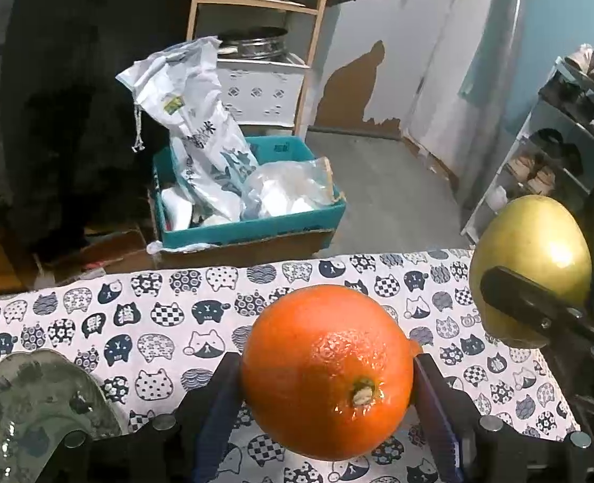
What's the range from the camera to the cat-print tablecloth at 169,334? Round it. 35 cm
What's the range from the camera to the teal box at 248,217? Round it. 59 cm
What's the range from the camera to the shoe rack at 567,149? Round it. 86 cm
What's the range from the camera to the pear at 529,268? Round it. 12 cm
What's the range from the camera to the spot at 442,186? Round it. 159 cm
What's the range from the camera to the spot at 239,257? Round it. 59 cm
